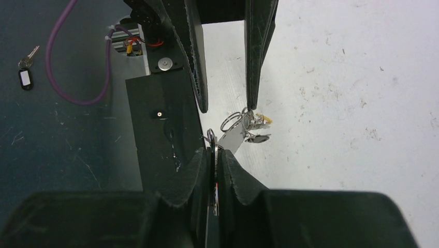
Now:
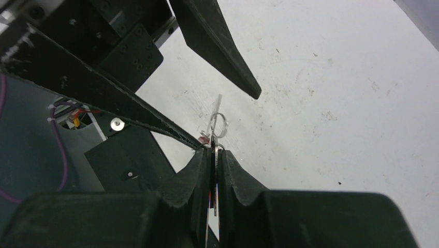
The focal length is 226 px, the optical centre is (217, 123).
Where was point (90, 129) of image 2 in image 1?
[138, 60]
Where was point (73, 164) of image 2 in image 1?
[112, 86]
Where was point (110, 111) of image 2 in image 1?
moved
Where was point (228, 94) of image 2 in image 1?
[279, 75]
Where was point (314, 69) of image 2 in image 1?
[374, 82]
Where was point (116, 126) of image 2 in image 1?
[163, 65]
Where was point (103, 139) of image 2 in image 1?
[147, 73]
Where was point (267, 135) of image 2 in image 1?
[303, 128]
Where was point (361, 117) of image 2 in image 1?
[406, 148]
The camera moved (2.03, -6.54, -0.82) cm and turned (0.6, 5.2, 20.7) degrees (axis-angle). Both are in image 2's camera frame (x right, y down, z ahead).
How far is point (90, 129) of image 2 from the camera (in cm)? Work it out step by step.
Match in image 1: (138, 60)
Lens distortion: small
Without the rotation = (138, 60) rotated by (-0.6, -5.2, -20.7) degrees = (97, 97)
Parallax in y = 97 − 129 = -32 px
Pixels from centre = 97 − 123 = -26 px
Depth = (focal length × move down − pixels from centre × move ahead) ÷ parallax = (226 × (-6.54) − (-26) × (-0.82)) ÷ (-32) = (-1478.04 − 21.32) ÷ (-32) = -1499.36 ÷ (-32) = 46.9 cm
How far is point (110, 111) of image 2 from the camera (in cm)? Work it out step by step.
Match in image 1: it moved, so can't triangulate
Depth by eye ≈ 11.9 cm
